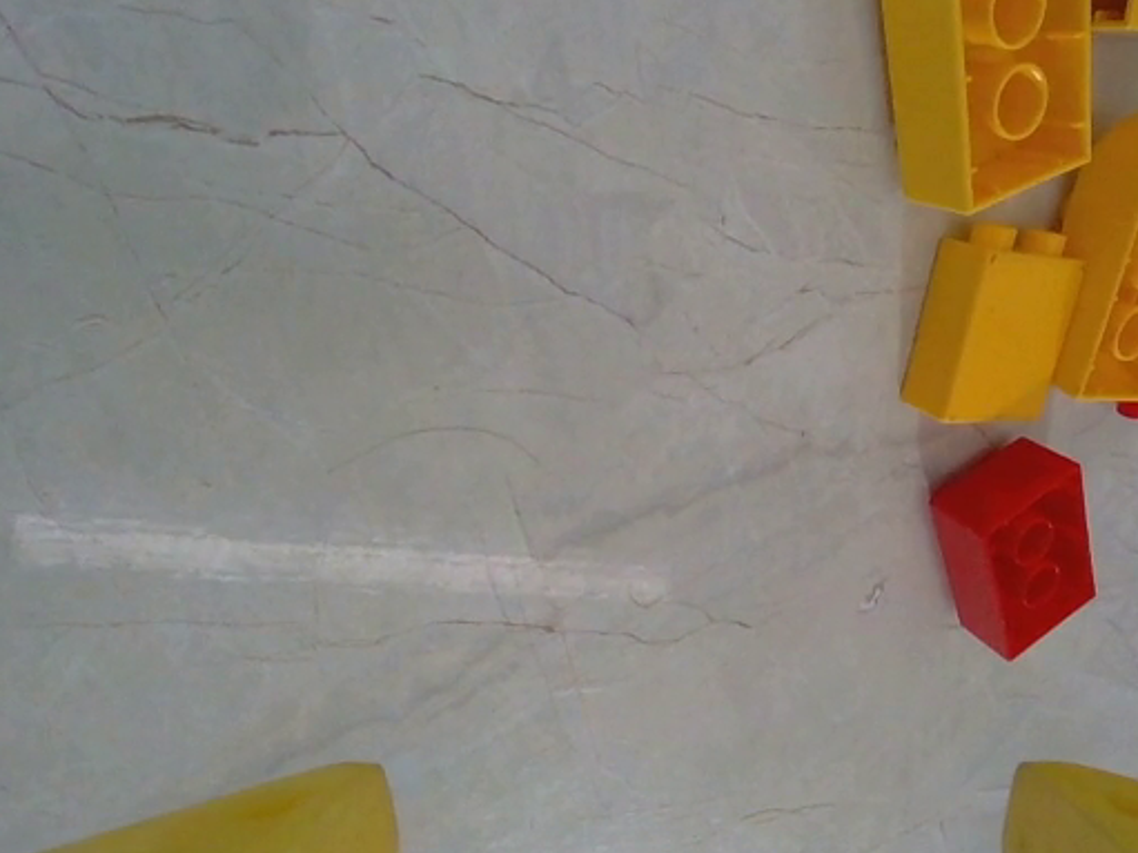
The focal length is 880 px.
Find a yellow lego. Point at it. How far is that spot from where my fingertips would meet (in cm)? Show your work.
Where the fingertips would meet: at (700, 808), depth ≈ 9.3 cm
Yellow lego: at (985, 16), depth ≈ 14.9 cm
Forward = object depth - fingertip depth = 14.9 - 9.3 = 5.6 cm
Right of the fingertips ≈ 4.9 cm
Down from the fingertips ≈ -11.4 cm
Total distance = √(forward² + right² + down²) = √(5.6² + 4.9² + (-11.4)²) = 13.6 cm
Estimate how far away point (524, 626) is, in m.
0.18
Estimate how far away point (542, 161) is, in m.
0.15
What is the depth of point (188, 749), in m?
0.16
